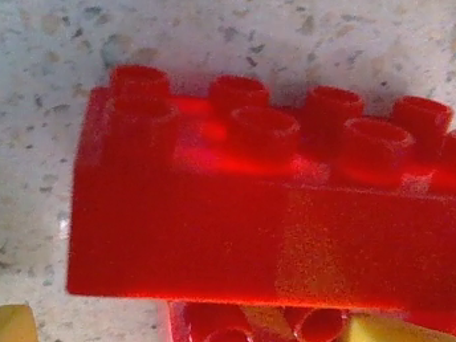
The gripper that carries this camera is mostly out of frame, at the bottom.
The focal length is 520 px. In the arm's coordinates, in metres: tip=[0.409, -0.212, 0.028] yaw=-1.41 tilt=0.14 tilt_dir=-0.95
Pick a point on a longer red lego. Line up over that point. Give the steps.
Longer red lego: pixel (224, 198)
Where the gripper would land: (185, 337)
Offset right in the image ≈ 0.003 m
Offset up in the image ≈ 0.036 m
Image right, in the arm's axes = (cos(yaw), sin(yaw)) = (cos(-1.41), sin(-1.41)) = (0.160, -0.987)
Image up, in the arm's axes = (-sin(yaw), cos(yaw)) = (0.987, 0.160)
Move = offset right × image right + offset up × image up = 0.003 × (0.160, -0.987) + 0.036 × (0.987, 0.160) = (0.036, 0.003) m
Target = tip + move = (0.409, -0.212) + (0.036, 0.003) = (0.445, -0.209) m
Length of the move = √(0.036² + 0.003²) = 0.036 m
Lined up before moving (within 0.02 m)? 0.036 ≥ 0.02, so no
